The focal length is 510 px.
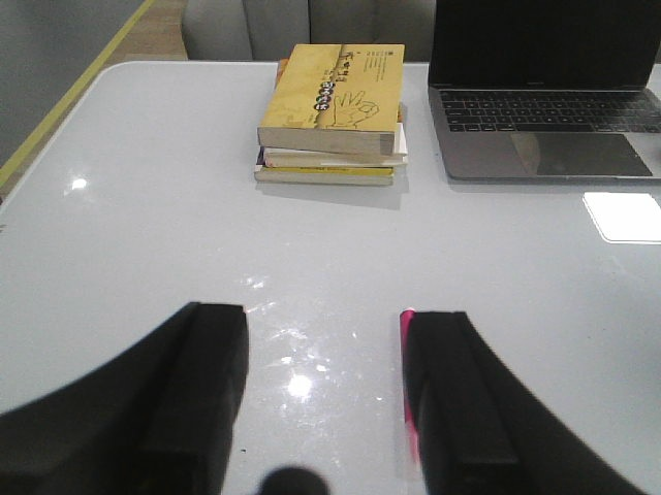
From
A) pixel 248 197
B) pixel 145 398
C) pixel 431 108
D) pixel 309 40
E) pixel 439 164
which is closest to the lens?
pixel 145 398

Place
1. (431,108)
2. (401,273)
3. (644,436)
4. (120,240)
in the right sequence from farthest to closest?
(431,108) → (120,240) → (401,273) → (644,436)

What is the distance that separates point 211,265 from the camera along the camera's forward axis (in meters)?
0.472

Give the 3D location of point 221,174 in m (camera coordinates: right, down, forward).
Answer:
(-0.124, -0.057, 0.575)

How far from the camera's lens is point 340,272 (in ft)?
1.523

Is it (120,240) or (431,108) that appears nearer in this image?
(120,240)

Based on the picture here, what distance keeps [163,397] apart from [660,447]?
383mm

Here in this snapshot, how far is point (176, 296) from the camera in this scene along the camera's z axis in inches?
17.50

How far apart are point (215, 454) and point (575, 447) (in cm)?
5.4

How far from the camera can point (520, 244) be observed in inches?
19.28

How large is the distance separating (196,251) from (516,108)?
44.6cm

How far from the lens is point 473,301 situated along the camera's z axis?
0.439 meters

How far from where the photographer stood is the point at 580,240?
1.620 feet

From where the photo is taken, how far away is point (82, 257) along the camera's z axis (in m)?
0.480

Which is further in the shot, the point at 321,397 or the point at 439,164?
the point at 439,164

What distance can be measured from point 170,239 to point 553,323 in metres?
0.355

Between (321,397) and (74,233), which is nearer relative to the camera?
(321,397)

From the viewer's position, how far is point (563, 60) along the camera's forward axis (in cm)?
68.5

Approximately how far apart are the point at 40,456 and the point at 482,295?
419mm

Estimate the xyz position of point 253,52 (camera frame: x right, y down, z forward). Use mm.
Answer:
(-154, -342, 1008)

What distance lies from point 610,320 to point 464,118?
315mm

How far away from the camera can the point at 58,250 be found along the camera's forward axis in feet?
1.599

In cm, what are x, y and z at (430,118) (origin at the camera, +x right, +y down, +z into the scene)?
(12.9, -13.9, 66.1)
